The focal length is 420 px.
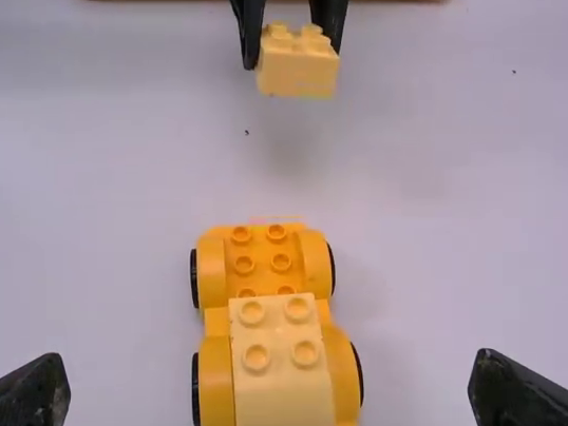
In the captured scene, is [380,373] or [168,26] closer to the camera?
[380,373]

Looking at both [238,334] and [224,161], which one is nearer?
[238,334]

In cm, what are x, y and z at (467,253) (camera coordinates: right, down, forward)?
(9.5, 2.1, 21.9)

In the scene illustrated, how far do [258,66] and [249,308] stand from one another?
104 millimetres

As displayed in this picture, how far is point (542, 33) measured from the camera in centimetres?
38.9

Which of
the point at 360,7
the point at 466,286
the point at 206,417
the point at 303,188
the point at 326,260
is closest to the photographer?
the point at 206,417

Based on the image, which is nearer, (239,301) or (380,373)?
(239,301)

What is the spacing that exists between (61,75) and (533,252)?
323mm

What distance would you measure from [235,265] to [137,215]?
7.5 cm

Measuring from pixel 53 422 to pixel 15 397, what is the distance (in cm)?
1.7

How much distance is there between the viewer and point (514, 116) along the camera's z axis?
30.1 centimetres

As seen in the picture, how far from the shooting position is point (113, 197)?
223 millimetres

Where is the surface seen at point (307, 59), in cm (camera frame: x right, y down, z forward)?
(1.0, -6.3, 17.2)

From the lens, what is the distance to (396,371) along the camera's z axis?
0.576 feet

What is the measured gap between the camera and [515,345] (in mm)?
188

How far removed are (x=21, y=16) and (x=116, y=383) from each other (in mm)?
330

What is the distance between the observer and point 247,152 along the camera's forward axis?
254mm

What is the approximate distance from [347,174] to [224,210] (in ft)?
0.255

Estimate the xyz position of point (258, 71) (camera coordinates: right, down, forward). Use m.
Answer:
(-0.011, -0.062, 0.182)

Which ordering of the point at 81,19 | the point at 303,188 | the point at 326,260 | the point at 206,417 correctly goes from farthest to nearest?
the point at 81,19 > the point at 303,188 > the point at 326,260 > the point at 206,417

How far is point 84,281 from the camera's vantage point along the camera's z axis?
19.0 centimetres

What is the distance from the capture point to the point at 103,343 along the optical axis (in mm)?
172

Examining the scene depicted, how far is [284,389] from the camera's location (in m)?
0.130
